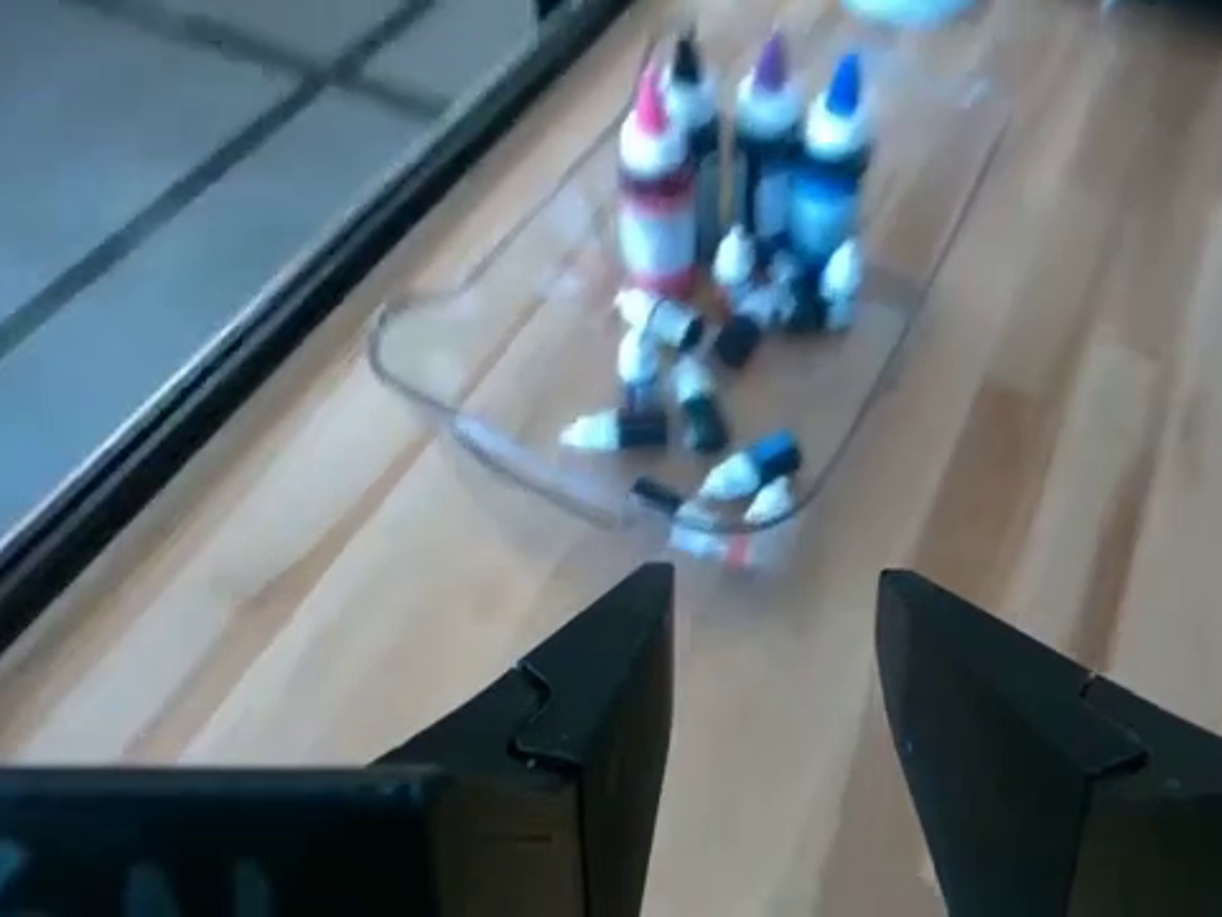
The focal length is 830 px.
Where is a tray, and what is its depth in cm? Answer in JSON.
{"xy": [492, 347], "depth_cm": 42.1}
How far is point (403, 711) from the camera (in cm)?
31.9
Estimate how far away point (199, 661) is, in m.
0.329
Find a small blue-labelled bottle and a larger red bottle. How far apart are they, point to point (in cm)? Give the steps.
Small blue-labelled bottle: pixel (838, 143), depth ≈ 36.8 cm
Larger red bottle: pixel (655, 166), depth ≈ 36.3 cm
Difference across the image ≈ 8.3 cm
Depth difference = 36.8 - 36.3 = 0.5 cm
Straight-line distance = sqrt(difference across the image^2 + depth difference^2) = sqrt(8.3^2 + 0.5^2) = 8.3 cm
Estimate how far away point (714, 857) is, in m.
0.292
